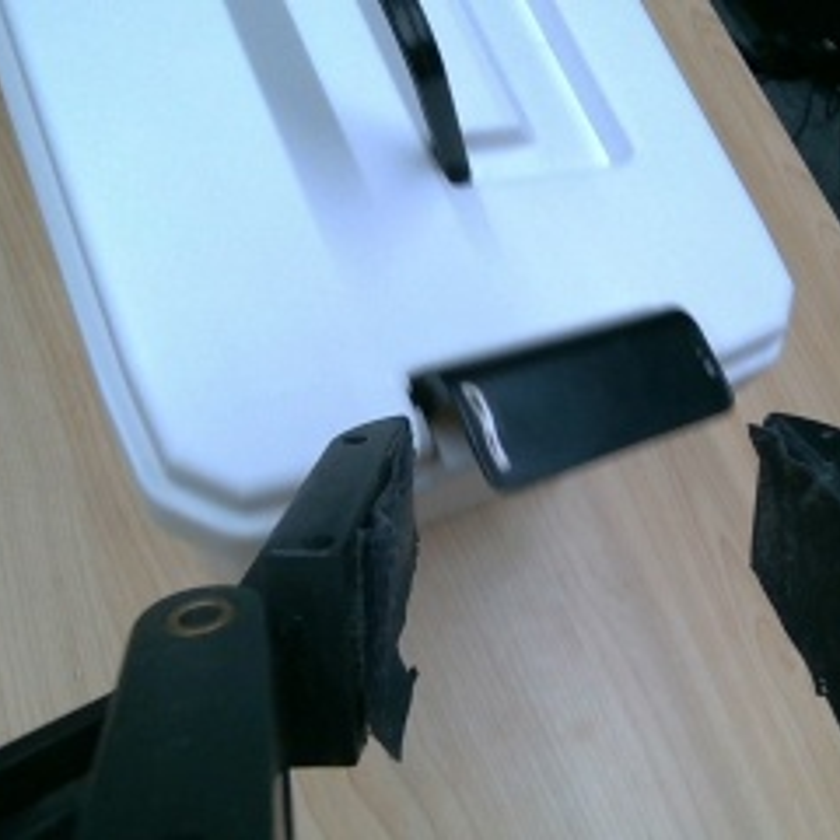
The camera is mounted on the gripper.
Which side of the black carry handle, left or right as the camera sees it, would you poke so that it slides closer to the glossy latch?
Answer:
left
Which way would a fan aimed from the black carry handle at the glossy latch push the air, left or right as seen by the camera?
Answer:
right
